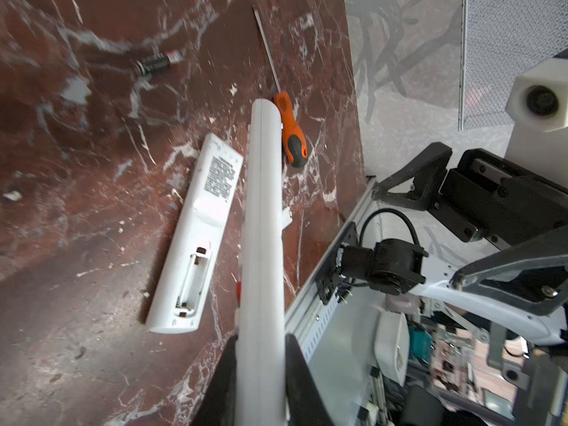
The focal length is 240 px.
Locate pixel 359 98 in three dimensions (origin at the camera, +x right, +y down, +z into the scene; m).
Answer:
(0.199, -0.287, 0.663)

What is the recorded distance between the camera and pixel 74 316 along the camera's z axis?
0.161m

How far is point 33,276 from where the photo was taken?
143 mm

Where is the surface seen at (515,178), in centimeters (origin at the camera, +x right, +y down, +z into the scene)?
(17.7, -2.5, 20.0)

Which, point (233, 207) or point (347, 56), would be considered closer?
point (233, 207)

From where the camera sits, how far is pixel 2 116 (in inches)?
5.05

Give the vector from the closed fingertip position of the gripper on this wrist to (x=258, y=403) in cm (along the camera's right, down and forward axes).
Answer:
(0.3, -0.4, -3.2)

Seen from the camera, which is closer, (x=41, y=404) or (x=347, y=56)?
(x=41, y=404)

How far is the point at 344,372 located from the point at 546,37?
28.90 inches

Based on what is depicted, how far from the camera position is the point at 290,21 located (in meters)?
0.364

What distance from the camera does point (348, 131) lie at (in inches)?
22.15

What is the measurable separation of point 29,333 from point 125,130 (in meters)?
0.147

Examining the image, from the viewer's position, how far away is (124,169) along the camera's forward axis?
0.184 m

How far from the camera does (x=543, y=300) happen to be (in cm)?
17.8

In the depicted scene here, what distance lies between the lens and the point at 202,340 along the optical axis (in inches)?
10.05

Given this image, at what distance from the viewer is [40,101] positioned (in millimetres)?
142

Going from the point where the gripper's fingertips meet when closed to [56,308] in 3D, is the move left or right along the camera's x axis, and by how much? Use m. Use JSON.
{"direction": "left", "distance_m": 0.149}

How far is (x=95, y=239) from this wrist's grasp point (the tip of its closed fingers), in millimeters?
158

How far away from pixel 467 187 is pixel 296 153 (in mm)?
196

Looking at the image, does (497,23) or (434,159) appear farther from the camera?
(497,23)

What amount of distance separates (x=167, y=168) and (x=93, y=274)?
0.101 m

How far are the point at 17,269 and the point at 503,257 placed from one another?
304 millimetres

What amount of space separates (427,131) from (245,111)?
52.5 cm

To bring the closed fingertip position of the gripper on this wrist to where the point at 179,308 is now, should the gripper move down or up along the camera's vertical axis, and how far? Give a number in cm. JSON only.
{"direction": "down", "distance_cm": 3.0}

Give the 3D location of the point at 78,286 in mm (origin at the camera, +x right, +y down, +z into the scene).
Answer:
(-151, 50, 162)

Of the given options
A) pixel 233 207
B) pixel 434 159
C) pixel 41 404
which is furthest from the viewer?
pixel 233 207

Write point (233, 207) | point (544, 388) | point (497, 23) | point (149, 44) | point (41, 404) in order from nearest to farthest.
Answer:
point (41, 404) < point (149, 44) < point (233, 207) < point (497, 23) < point (544, 388)
